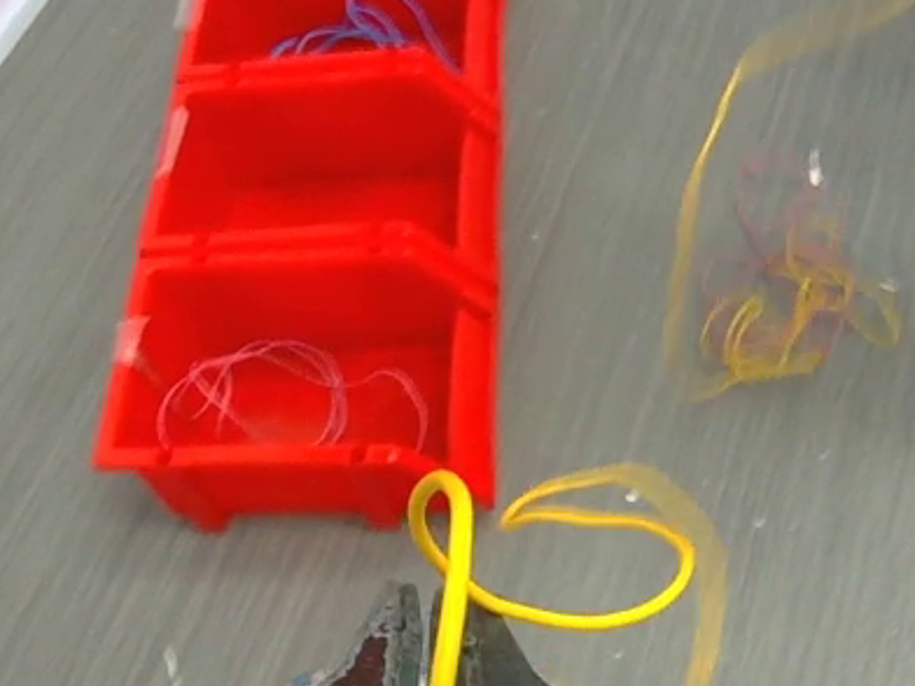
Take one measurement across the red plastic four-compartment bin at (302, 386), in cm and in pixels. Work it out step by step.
Actual span ≈ 18.3 cm
Edge pixels: (144, 220), (497, 226)
Span in pixels = √((497 - 144)² + (226 - 220)²) = 353 px
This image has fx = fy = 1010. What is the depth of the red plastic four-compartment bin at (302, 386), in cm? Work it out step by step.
Depth = focal length · actual span / span in pixels = 1010 · 18.3 / 353 = 52.4 cm
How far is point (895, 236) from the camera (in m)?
0.553
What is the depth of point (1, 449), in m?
0.561
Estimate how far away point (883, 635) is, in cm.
45.9
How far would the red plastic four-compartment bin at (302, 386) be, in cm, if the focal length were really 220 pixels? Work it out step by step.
Depth = focal length · actual span / span in pixels = 220 · 18.3 / 353 = 11.4 cm
